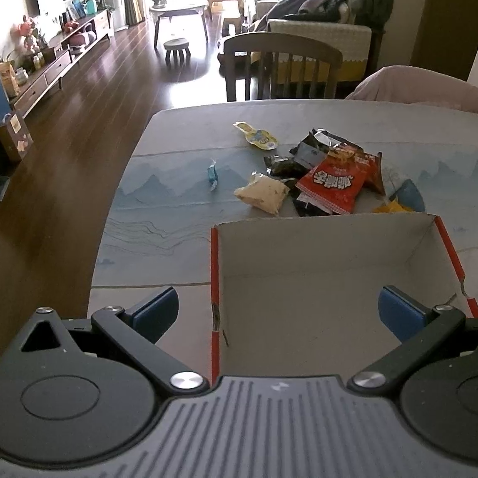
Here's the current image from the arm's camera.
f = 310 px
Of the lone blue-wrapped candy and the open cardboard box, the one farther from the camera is the lone blue-wrapped candy.
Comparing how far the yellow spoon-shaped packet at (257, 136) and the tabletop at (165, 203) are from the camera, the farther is the yellow spoon-shaped packet.
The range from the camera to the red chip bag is 48.1 centimetres.
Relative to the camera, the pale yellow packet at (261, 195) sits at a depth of 47.7 centimetres.
